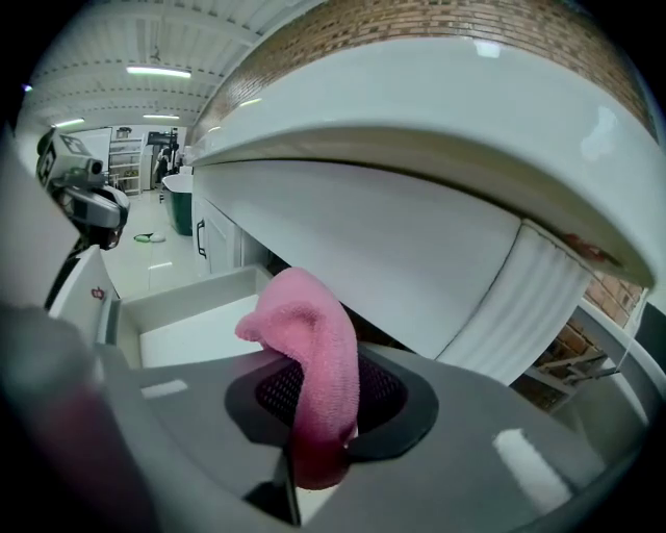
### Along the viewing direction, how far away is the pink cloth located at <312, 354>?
69 mm

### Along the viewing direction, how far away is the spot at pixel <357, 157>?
79 mm

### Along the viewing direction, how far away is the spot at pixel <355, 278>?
102 mm

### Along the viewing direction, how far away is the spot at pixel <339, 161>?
94 mm

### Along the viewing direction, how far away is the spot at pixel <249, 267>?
249 mm

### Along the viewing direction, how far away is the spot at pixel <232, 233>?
235 mm

